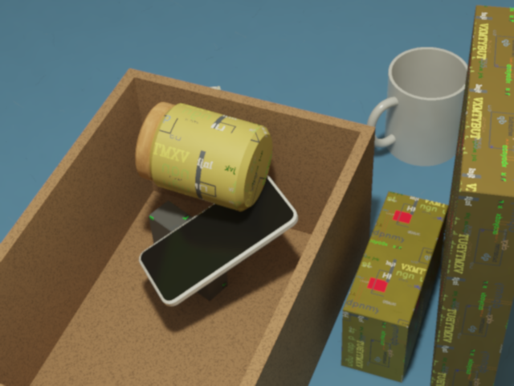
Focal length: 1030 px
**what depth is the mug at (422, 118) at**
roughly 44.1 inches

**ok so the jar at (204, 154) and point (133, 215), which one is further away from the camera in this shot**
point (133, 215)

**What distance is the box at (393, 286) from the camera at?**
roughly 37.1 inches

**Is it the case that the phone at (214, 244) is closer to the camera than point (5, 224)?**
yes

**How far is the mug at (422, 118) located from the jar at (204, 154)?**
roughly 11.5 inches

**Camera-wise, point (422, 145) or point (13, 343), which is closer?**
point (13, 343)

